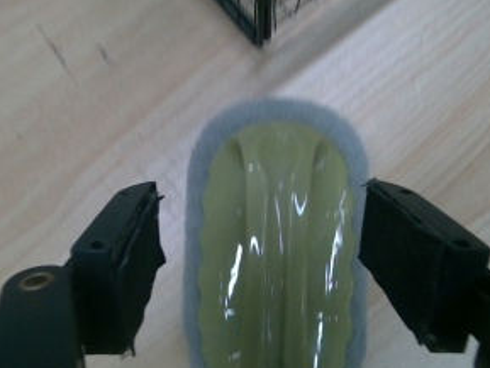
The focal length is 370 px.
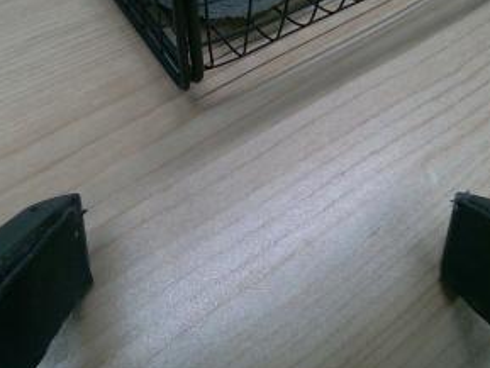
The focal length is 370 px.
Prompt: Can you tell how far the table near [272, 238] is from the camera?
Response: 11 cm

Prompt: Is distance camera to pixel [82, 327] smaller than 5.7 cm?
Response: No

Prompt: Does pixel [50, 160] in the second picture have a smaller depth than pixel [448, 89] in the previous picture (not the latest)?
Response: Yes

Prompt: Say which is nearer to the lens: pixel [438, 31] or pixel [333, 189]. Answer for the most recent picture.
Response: Pixel [333, 189]

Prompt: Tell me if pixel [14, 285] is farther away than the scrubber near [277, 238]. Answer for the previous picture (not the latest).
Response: No

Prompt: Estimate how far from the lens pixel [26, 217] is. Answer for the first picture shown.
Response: 19 cm

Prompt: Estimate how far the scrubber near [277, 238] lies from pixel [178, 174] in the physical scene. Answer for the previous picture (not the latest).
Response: 6 cm

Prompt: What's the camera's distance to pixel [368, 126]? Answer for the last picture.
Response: 12 cm

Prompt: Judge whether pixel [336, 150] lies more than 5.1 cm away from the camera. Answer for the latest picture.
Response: Yes

